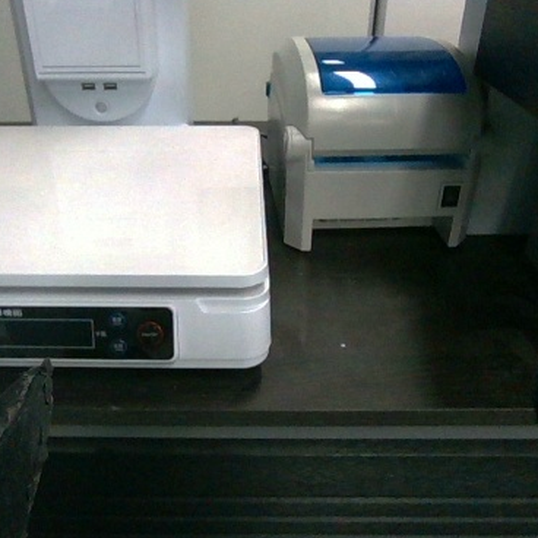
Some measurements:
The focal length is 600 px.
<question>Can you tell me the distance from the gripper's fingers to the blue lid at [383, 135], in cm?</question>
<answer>43.4 centimetres</answer>
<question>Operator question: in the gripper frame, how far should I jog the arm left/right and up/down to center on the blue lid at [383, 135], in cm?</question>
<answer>right: 11.1 centimetres, down: 9.8 centimetres</answer>
